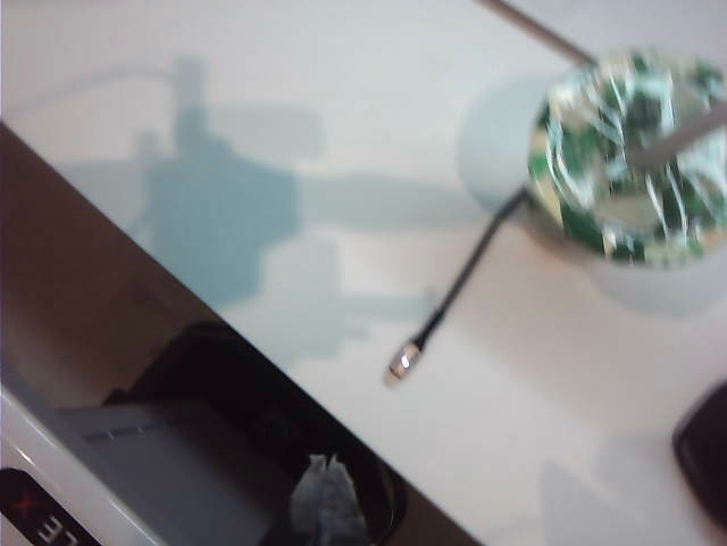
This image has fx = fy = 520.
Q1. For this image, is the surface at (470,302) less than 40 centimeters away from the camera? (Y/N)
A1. Y

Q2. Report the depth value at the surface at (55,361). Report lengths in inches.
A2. 45 inches, roughly.

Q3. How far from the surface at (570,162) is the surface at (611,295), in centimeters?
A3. Roughly 11 centimeters.

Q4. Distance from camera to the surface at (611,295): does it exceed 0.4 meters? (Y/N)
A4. N

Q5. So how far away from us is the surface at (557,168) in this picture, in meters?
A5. Close to 0.21 meters.

